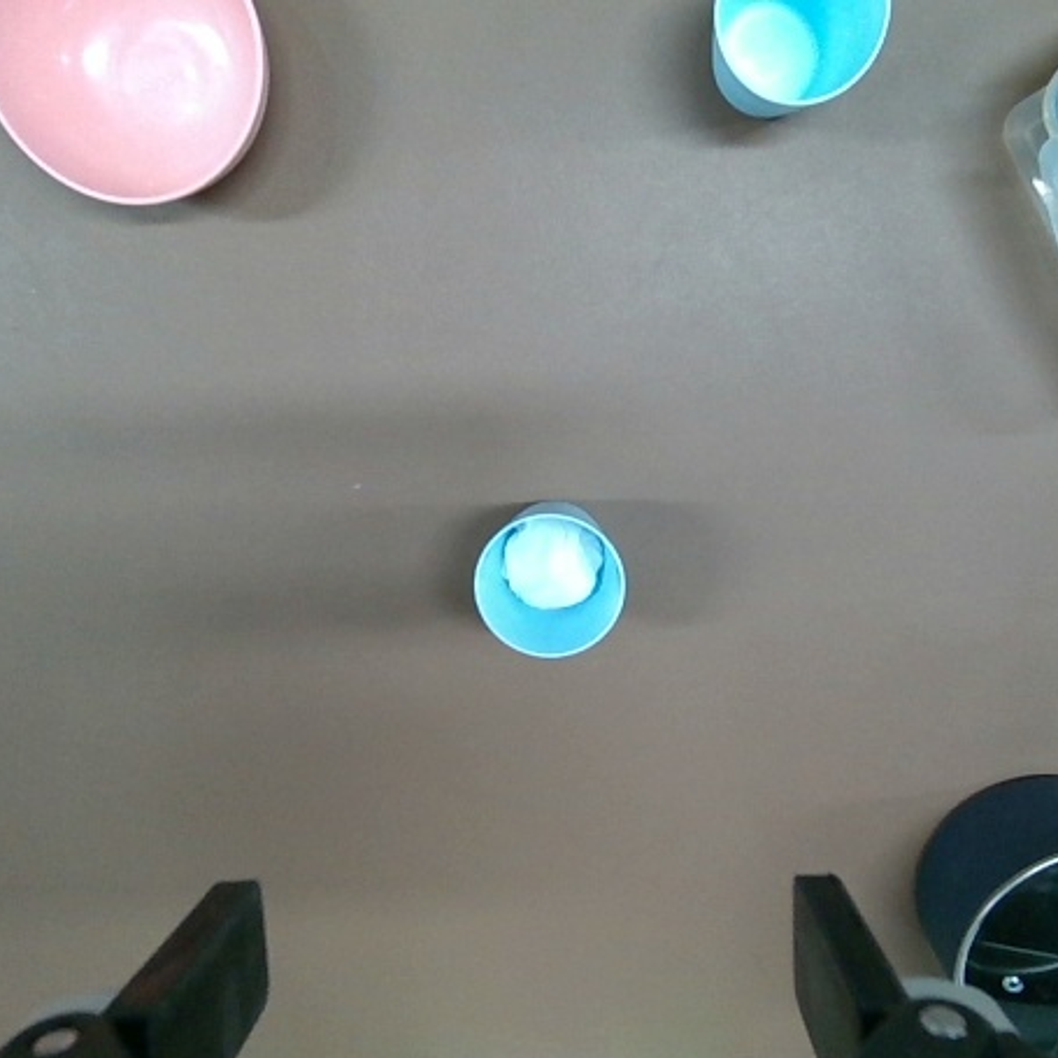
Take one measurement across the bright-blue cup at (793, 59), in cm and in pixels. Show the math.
Actual span ≈ 7.4 cm
Edge pixels: (712, 59), (873, 59)
Apparent span = 873 - 712 = 161 px
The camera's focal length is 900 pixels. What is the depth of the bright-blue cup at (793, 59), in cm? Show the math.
Distance = focal length × actual span / apparent span = 900 × 7.4 / 161 = 41.4 cm
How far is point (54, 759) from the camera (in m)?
0.567
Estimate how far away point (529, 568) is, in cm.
52.0
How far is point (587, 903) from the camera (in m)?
0.599
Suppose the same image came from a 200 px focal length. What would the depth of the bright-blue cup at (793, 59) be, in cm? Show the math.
Distance = focal length × actual span / apparent span = 200 × 7.4 / 161 = 9.2 cm
